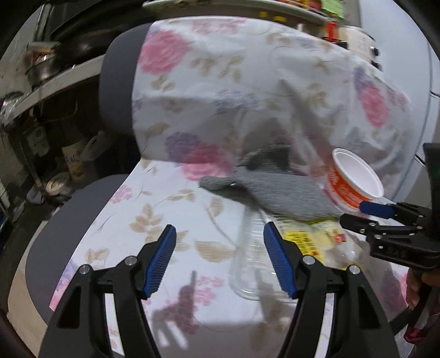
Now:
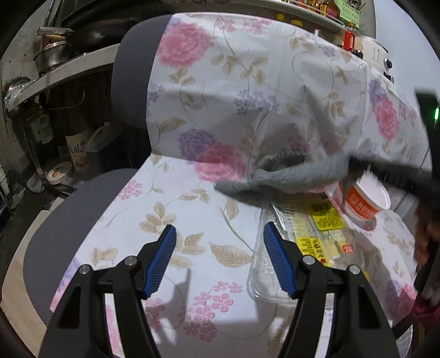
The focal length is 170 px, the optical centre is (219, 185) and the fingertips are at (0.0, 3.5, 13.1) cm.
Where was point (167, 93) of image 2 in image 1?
[150, 100]
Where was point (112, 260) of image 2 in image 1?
[104, 260]
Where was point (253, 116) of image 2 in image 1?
[232, 115]
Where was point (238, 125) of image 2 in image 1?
[219, 125]
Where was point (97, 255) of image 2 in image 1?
[91, 256]
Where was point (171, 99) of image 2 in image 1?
[154, 105]
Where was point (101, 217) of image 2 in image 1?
[94, 221]
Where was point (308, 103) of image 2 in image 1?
[288, 97]
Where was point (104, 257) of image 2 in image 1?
[97, 257]
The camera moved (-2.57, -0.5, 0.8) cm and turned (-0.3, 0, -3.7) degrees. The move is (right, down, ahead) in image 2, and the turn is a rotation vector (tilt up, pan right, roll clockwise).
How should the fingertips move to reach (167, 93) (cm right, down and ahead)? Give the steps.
Same point in image 1: (150, 100)
Lens distortion: too large to triangulate
Depth ≈ 26.4 cm
Right of the camera ≈ -9.4 cm
Down from the camera ≈ -16.6 cm
From the fingertips = (right, down, depth) - fingertips = (-9.4, -16.6, 26.4) - (0.0, 3.5, 13.1) = (-9.4, -20.1, 13.3) cm
If I closed now, would that point be between the fingertips? no
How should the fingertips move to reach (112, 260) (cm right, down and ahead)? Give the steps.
Same point in image 1: (104, 260)
Lens distortion: too large to triangulate
Depth ≈ 16.1 cm
Right of the camera ≈ -13.0 cm
Down from the camera ≈ 9.1 cm
From the fingertips = (right, down, depth) - fingertips = (-13.0, 9.1, 16.1) - (0.0, 3.5, 13.1) = (-13.0, 5.6, 3.0) cm
If I closed now, would that point be between the fingertips? no
